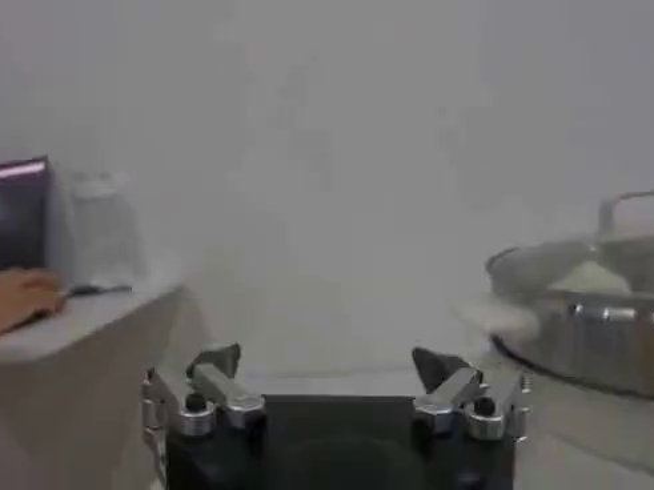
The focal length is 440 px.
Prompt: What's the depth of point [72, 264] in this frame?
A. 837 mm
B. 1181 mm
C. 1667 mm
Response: A

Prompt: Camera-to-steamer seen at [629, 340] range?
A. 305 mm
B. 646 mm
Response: A

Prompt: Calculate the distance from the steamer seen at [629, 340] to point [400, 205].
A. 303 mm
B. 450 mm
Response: B

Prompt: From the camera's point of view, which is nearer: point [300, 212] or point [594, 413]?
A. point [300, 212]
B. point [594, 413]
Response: B

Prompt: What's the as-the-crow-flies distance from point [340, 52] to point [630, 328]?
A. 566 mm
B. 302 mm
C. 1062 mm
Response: A

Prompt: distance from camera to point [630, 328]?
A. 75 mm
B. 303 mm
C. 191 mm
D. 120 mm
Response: B

